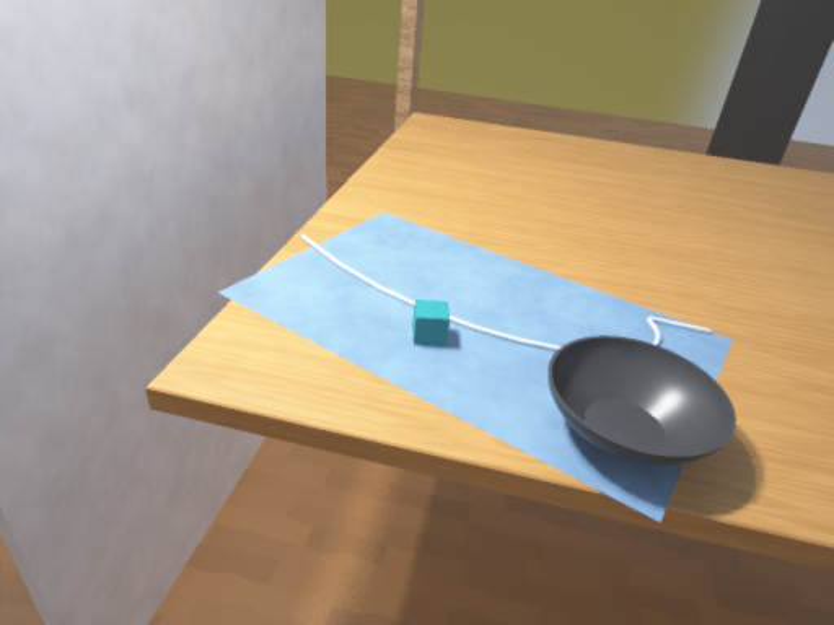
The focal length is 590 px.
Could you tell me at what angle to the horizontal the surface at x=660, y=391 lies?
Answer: 41°
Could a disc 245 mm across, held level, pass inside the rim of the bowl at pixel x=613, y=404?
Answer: nope
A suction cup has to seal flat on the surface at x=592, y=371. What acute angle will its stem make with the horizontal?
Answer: 46°
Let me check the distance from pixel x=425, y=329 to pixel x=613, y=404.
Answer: 200 mm
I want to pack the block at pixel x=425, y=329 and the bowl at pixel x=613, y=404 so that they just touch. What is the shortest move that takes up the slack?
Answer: 115 mm
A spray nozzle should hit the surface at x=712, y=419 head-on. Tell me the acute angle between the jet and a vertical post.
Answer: 54°
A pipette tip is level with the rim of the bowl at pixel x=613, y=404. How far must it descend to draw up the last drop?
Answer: 45 mm
